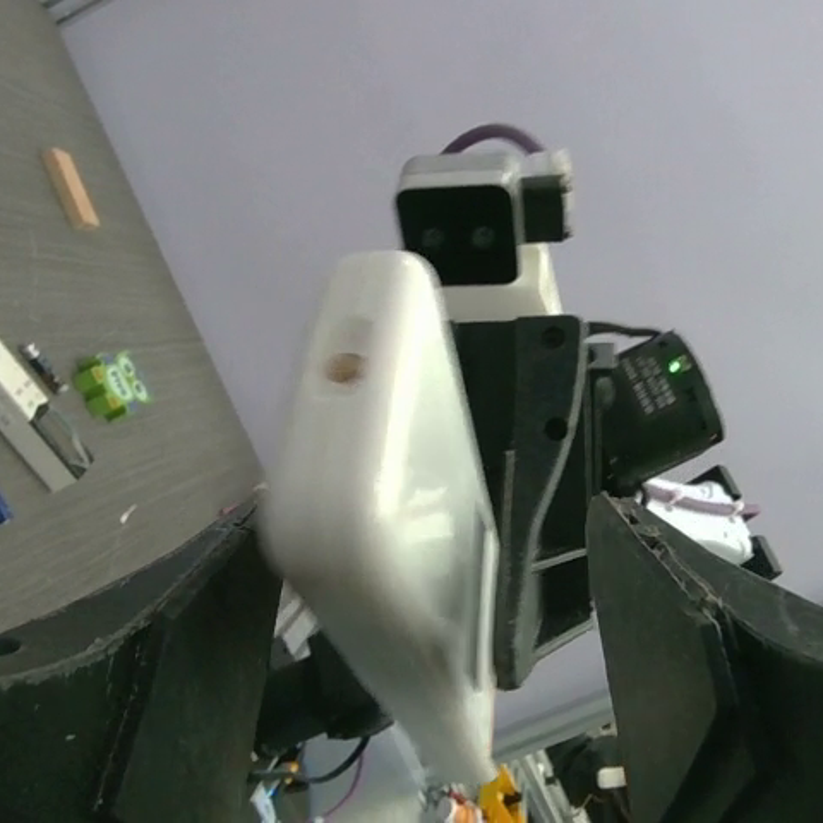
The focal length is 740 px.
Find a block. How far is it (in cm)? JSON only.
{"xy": [66, 180], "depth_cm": 67.9}
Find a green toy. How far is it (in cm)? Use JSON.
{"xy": [112, 386], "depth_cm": 59.6}
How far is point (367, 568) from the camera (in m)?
0.092
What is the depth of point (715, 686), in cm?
8.0
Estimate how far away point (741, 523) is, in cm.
53.3
